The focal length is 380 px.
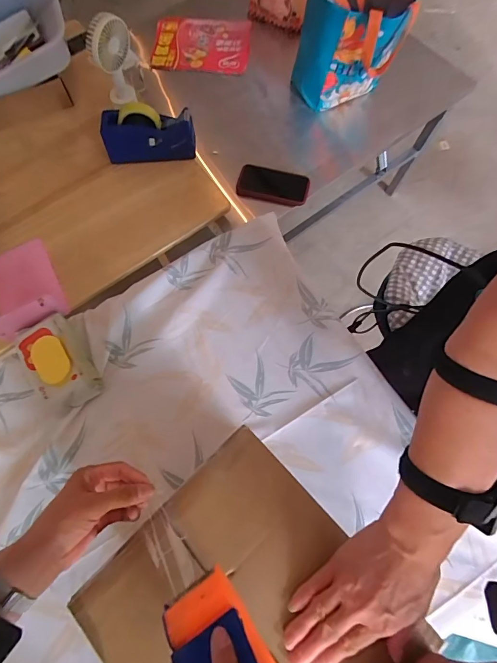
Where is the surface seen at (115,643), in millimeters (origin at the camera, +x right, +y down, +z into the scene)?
(-134, 308, 377)

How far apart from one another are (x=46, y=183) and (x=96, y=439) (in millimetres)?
579

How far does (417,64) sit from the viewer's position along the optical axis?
94.3cm

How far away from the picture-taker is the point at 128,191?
81.8 centimetres

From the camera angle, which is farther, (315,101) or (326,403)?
(315,101)

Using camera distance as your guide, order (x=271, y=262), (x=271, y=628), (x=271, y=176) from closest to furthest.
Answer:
(x=271, y=628) → (x=271, y=262) → (x=271, y=176)

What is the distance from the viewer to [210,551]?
40.4cm

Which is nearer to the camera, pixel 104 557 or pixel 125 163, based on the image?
pixel 104 557

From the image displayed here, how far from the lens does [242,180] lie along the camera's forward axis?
0.87 m

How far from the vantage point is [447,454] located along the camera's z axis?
312 mm

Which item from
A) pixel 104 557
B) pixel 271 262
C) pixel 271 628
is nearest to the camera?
pixel 271 628

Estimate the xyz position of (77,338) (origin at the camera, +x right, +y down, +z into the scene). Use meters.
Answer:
(-0.332, 0.012, 0.698)

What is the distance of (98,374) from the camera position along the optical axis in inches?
27.21

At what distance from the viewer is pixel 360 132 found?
94.8 centimetres

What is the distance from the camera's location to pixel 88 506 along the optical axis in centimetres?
38.2

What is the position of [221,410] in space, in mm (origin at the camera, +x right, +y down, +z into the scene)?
(-53, 142, 697)

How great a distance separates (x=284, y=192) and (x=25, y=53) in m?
0.68

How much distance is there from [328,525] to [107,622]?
0.25 m

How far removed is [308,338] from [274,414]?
0.16m

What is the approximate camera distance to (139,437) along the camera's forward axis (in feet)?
2.23

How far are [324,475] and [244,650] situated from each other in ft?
1.36

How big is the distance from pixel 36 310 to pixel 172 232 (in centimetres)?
32.8

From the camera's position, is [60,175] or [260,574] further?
[60,175]
